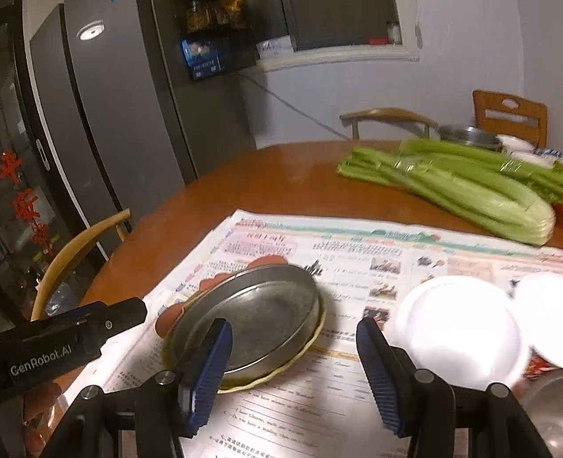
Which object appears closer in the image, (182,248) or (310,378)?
(310,378)

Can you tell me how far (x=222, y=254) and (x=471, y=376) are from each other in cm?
32.9

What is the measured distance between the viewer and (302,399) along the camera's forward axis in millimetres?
183

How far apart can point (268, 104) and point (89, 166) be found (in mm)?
984

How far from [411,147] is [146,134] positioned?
34.32 inches

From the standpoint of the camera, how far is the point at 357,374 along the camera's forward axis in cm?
19.2

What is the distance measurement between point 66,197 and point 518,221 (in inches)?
76.08

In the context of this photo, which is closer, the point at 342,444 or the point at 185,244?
the point at 342,444

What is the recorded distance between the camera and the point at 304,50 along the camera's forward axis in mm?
1156

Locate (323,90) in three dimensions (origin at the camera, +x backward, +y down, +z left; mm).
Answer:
(-1251, -713, -205)

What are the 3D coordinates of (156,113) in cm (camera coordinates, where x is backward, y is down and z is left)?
(-81.7, -40.8, 43.8)

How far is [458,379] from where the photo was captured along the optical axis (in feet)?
0.498

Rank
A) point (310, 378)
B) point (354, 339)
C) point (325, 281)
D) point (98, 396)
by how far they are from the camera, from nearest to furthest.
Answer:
point (98, 396) < point (310, 378) < point (354, 339) < point (325, 281)

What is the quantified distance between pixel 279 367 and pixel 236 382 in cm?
3.1

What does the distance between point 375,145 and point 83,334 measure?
70.1cm

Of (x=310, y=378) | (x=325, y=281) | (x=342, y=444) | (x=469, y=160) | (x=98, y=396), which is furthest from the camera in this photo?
(x=469, y=160)

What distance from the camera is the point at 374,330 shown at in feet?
0.319

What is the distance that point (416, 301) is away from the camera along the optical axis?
0.180 meters

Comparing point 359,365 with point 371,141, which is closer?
point 359,365

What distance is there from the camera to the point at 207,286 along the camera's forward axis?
284mm

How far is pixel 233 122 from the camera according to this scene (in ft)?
4.206

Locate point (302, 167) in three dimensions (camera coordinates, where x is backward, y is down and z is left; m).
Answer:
(-0.591, -0.137, -0.045)

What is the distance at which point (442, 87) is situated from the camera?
104.1 cm
